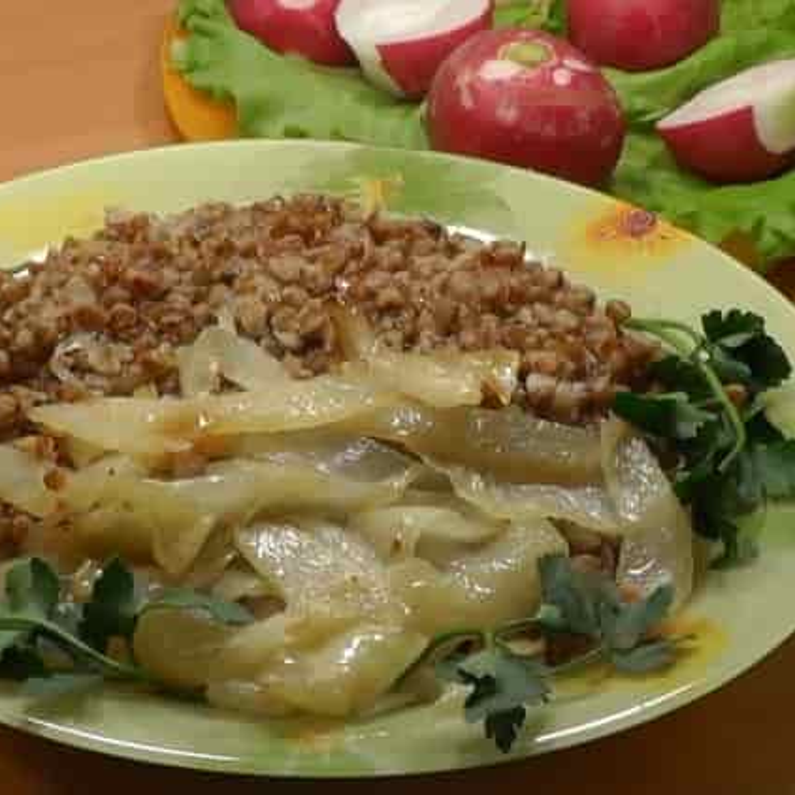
The span of the chopped onion piece at (210, 415) along its longest direction is 3.1 inches.
Lengthwise, the red radish at (528, 106) comes in at around 2.1 inches.
In this image, the depth of the chopped onion piece at (210, 415) is roughly 24.3 inches.
The camera is separated from the red radish at (528, 106) by 31.2 inches.
The chopped onion piece at (210, 415) lies at a distance from the red radish at (528, 106) of about 8.2 inches.
